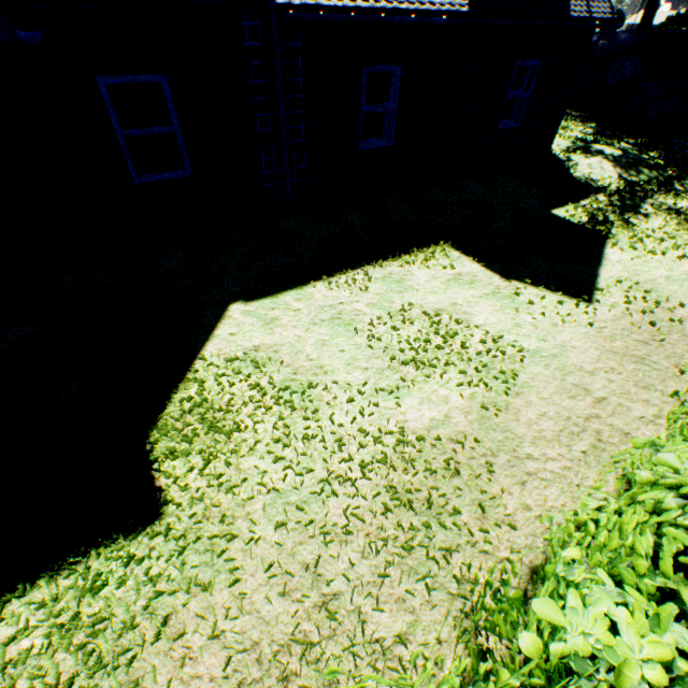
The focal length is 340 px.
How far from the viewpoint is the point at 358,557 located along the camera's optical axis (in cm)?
305

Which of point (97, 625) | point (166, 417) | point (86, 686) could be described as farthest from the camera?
point (166, 417)

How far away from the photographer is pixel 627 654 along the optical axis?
3.45ft

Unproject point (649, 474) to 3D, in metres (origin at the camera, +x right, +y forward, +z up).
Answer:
(1.49, 1.67, -0.64)

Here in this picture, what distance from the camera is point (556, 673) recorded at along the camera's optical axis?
57.9 inches

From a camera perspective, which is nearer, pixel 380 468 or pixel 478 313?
pixel 380 468

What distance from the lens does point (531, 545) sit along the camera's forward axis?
10.3 ft

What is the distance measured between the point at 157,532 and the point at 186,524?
0.24m

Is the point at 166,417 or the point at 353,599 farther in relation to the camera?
the point at 166,417

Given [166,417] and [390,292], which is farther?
[390,292]

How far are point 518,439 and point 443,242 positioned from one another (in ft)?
15.6

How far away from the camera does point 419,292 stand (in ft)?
19.7

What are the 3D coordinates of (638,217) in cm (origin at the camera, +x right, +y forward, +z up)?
(735, 860, 316)

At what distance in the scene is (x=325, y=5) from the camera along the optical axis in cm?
612

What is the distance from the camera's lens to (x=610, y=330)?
5.41 m

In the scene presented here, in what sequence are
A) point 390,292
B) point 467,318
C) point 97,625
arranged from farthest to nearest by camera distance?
point 390,292 → point 467,318 → point 97,625

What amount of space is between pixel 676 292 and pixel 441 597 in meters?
6.90

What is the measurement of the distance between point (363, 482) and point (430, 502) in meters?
0.68

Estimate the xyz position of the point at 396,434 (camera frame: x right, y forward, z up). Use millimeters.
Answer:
(581, 3832, -1012)

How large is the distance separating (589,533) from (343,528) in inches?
78.9

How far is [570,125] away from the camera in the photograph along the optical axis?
1578cm

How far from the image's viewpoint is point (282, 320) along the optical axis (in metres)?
5.33

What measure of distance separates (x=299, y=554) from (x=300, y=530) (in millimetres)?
194
